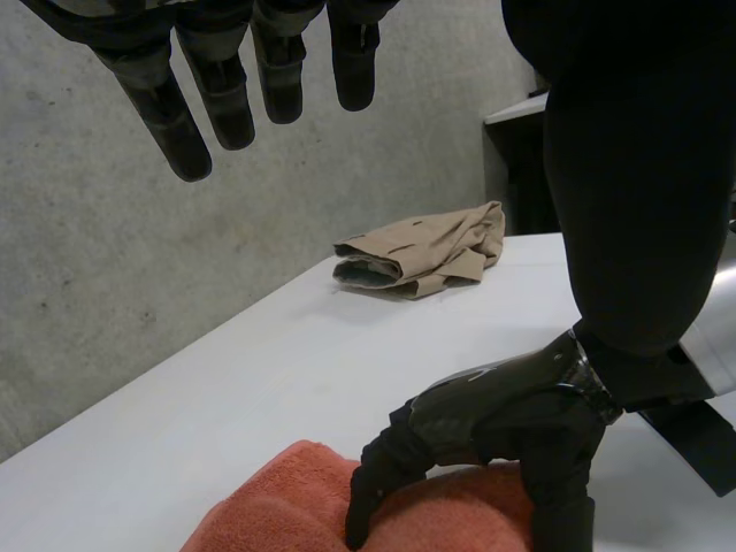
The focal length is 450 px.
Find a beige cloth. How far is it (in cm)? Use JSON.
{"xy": [412, 258], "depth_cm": 61.7}
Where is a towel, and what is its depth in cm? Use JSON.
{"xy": [313, 491], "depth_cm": 27.6}
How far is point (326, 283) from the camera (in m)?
0.826
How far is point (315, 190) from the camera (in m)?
0.983
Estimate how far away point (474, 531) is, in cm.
20.4
